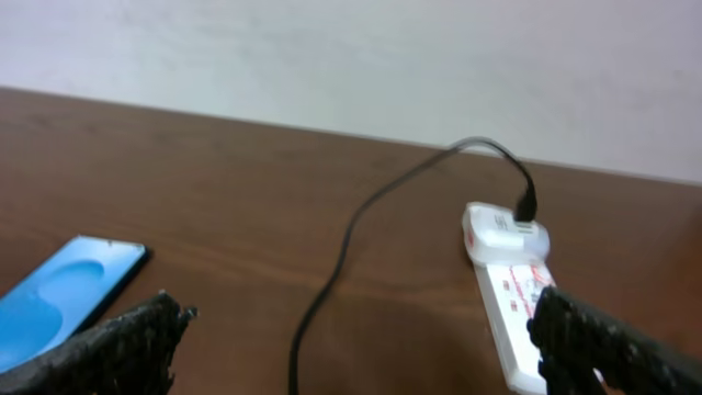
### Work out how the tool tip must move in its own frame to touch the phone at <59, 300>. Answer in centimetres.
left by 22.7 / down by 11.8 / forward by 14.4

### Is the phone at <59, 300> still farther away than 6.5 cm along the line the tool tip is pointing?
Yes

